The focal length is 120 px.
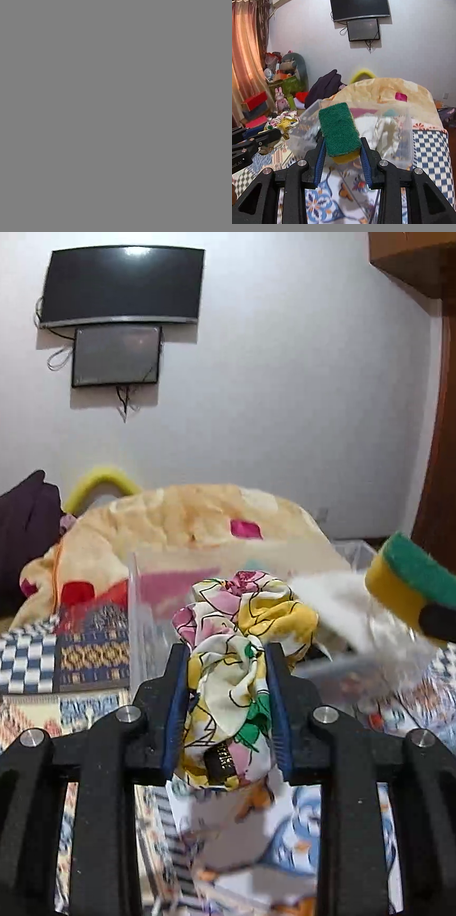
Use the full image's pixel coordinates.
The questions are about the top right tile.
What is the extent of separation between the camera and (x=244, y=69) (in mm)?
1219

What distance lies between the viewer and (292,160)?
10.31 inches

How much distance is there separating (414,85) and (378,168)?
86.2 cm

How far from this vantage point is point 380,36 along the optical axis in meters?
1.224

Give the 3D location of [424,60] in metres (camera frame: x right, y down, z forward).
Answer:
(1.060, -0.677, 1.171)

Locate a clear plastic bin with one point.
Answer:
(409, 136)

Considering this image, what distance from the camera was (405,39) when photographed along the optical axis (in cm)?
113.1

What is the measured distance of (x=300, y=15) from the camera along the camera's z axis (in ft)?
4.259

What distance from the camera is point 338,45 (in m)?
1.443

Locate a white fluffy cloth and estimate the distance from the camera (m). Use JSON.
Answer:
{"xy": [387, 131], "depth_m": 0.188}

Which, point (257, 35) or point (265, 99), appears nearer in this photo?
point (265, 99)

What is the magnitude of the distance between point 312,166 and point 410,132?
180mm

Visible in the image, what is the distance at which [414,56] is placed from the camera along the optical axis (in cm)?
120.3

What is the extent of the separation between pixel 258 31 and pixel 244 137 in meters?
2.282

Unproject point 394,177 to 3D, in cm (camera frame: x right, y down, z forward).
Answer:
(3.2, 4.1, 6.1)

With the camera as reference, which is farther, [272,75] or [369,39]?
[272,75]

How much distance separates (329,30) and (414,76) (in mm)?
1322

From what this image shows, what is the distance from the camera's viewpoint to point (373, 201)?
0.157 meters

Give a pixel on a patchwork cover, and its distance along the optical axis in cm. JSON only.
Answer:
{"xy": [431, 144], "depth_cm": 22.9}

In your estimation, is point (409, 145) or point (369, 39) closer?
point (409, 145)
